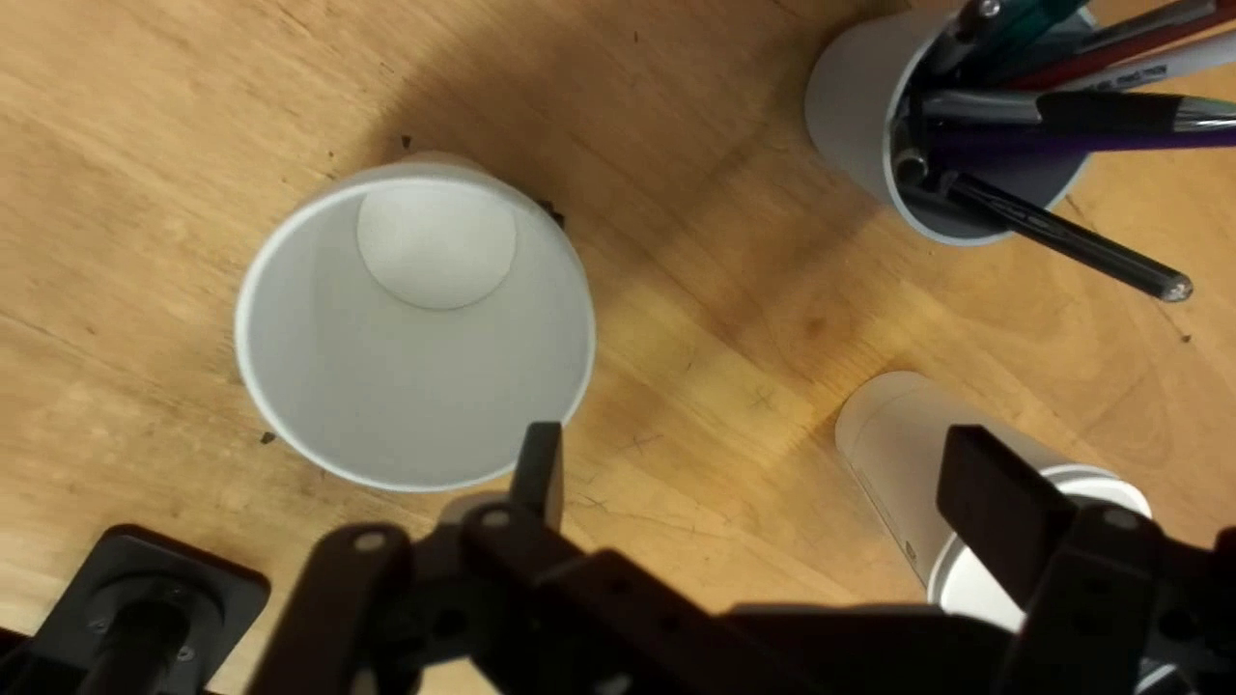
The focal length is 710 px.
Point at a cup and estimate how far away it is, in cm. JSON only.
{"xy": [418, 324], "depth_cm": 27.4}
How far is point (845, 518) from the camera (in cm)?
39.9
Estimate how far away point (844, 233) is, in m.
0.322
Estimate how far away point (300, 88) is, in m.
0.255
